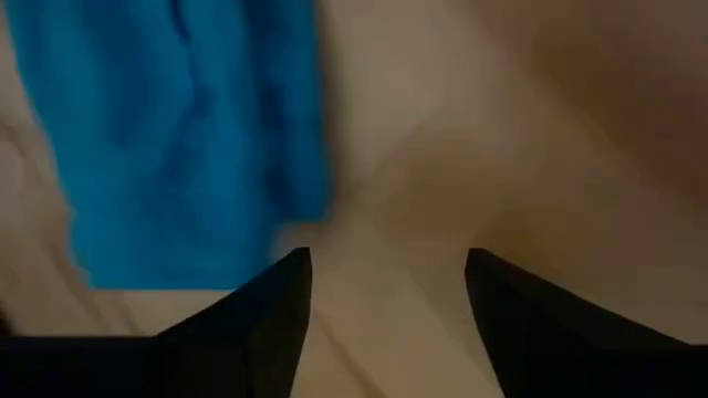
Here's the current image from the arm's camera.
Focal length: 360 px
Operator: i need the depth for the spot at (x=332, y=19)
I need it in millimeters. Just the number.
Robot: 117
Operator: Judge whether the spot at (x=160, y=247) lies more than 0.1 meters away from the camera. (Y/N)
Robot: Y
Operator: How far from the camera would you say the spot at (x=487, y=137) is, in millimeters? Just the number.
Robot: 104
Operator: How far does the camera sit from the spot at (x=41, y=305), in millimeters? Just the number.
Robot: 295
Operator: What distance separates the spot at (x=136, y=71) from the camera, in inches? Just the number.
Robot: 5.5
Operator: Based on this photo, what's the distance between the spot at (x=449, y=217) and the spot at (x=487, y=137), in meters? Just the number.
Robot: 0.027
